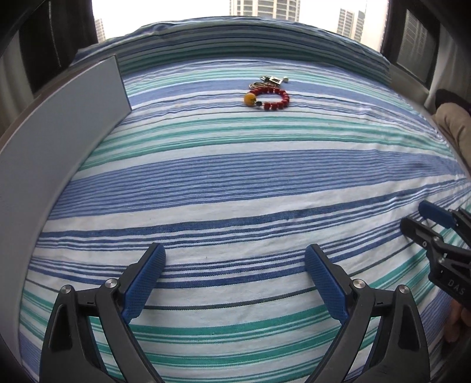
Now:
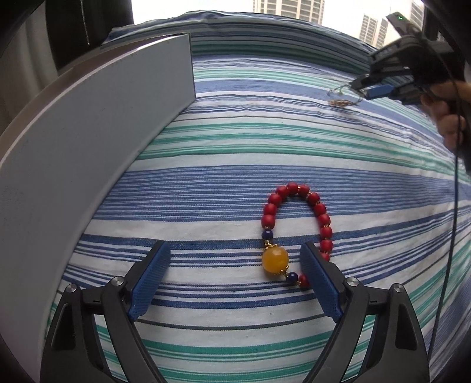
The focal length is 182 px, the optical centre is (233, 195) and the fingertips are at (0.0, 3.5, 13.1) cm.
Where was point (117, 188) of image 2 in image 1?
[65, 194]
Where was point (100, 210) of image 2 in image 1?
[53, 213]
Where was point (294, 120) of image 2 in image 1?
[212, 114]
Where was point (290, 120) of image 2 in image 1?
[208, 115]
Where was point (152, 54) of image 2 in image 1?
[84, 81]
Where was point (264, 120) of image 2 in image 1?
[182, 120]
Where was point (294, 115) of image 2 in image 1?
[215, 109]
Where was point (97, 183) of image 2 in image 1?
[49, 192]
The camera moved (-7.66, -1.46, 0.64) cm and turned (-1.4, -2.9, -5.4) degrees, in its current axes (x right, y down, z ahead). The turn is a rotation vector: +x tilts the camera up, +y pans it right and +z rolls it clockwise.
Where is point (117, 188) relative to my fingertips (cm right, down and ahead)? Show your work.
In image 1: (65, 194)
Lens distortion: too large to triangulate
Estimated depth ≈ 13.6 cm
Right of the camera ≈ -10.3 cm
Down from the camera ≈ -0.6 cm
From the fingertips = (right, down, depth) − fingertips = (-10.3, -0.6, 13.6) − (0.0, 3.5, 13.1) = (-10.3, -4.1, 0.5) cm
Between the fingers? no
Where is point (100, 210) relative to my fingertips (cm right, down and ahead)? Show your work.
In image 1: (53, 213)
Lens distortion: too large to triangulate
Estimated depth ≈ 12.3 cm
Right of the camera ≈ -11.3 cm
Down from the camera ≈ 1.3 cm
From the fingertips = (right, down, depth) − fingertips = (-11.3, 1.3, 12.3) − (0.0, 3.5, 13.1) = (-11.3, -2.2, -0.8) cm
Between the fingers? no
